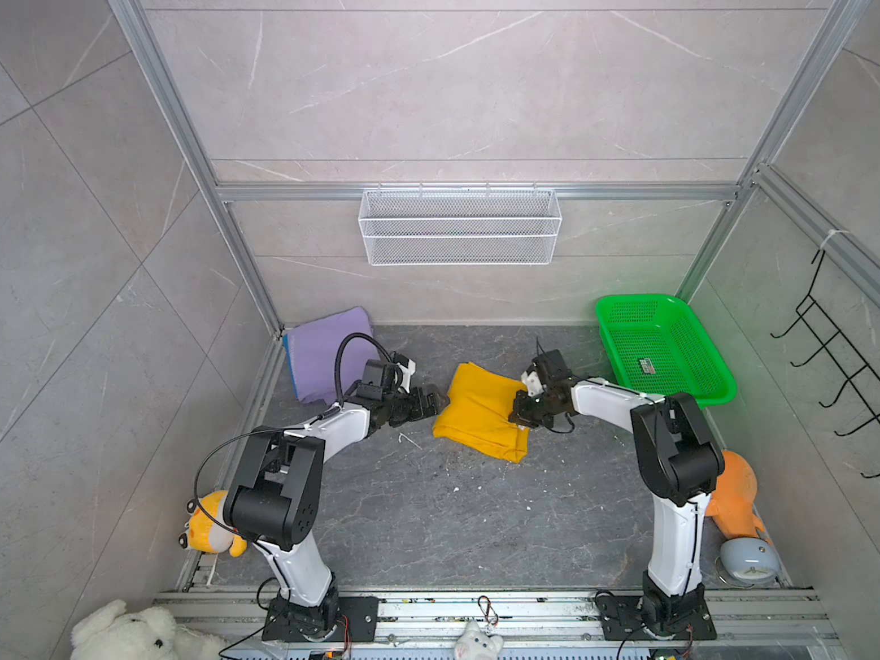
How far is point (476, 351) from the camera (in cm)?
117.0
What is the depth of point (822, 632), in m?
0.743
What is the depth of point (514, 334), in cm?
121.6
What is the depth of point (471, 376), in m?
1.075
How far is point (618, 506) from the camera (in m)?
0.892
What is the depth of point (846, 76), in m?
0.723
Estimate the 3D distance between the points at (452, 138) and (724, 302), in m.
0.780
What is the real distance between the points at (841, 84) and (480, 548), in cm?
108.7
